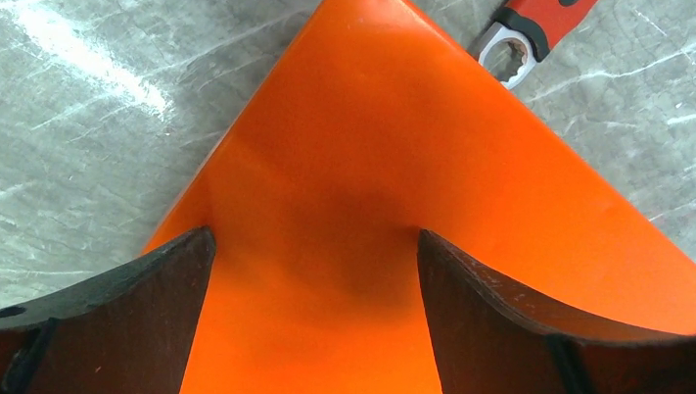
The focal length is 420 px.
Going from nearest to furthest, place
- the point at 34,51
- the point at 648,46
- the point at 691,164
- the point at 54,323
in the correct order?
the point at 54,323
the point at 34,51
the point at 648,46
the point at 691,164

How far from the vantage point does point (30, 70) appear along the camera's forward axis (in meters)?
0.167

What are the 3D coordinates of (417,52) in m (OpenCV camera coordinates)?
(0.022, -0.046, 0.134)

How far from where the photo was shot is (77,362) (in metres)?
0.069

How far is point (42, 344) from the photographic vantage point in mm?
61

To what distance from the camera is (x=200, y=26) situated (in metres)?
0.174

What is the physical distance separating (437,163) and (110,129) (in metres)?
0.146

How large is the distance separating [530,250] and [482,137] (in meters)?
0.053

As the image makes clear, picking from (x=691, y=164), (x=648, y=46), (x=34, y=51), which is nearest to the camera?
(x=34, y=51)

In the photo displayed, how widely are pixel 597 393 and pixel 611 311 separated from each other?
159 millimetres

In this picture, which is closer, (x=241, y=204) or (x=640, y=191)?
(x=241, y=204)

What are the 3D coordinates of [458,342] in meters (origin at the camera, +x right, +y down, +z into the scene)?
(0.026, 0.035, 0.102)

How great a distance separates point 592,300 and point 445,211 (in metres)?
0.083

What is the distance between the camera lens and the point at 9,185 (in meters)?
0.189

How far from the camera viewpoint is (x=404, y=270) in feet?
0.546

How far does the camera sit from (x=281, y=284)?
0.535 feet

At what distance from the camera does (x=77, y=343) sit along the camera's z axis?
6.9 cm

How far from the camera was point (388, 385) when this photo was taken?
0.623ft

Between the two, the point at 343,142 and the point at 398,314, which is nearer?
the point at 343,142

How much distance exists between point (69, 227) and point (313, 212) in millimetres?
140

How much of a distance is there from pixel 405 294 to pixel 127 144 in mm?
143

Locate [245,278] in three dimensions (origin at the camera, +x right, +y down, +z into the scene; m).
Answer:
(-0.039, 0.031, 0.160)

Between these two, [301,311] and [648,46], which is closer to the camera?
[301,311]
